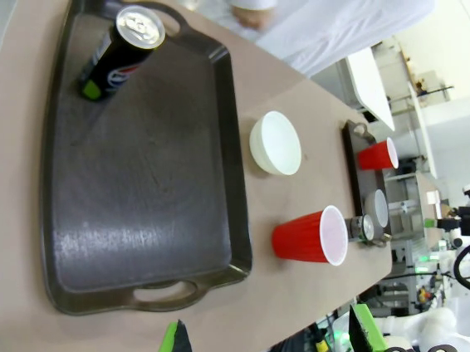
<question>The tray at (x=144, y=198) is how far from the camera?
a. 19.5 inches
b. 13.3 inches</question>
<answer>b</answer>
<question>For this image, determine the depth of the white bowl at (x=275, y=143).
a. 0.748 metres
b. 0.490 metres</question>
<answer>b</answer>
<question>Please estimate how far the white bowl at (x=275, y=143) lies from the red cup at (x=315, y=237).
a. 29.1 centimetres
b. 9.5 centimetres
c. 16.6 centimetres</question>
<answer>c</answer>
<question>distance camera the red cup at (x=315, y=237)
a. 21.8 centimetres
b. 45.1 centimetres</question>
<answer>b</answer>
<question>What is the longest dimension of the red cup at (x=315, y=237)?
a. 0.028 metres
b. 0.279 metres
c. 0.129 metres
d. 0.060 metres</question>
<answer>c</answer>
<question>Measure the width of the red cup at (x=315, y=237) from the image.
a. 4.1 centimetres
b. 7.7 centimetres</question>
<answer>b</answer>
